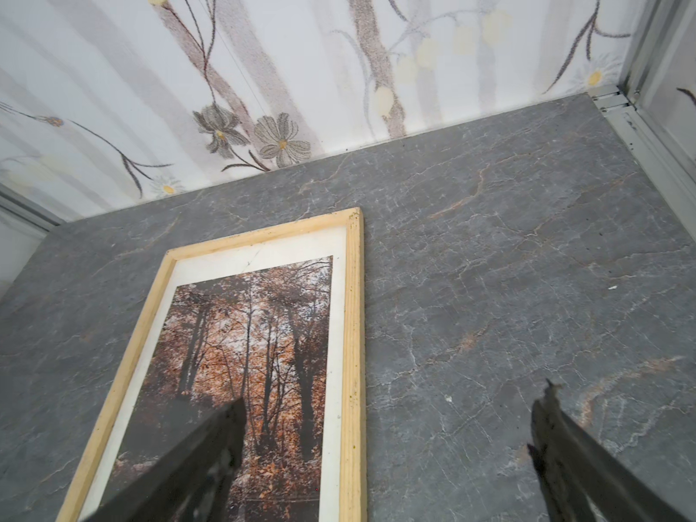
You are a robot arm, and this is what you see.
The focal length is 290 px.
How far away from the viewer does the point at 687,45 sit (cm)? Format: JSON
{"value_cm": 32.0}
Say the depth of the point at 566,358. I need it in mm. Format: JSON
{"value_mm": 263}
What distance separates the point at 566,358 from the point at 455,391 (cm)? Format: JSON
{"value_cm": 11.0}
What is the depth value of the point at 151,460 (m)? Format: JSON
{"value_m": 0.363}
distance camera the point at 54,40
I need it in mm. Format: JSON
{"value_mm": 470}
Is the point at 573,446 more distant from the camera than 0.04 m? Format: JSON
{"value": true}
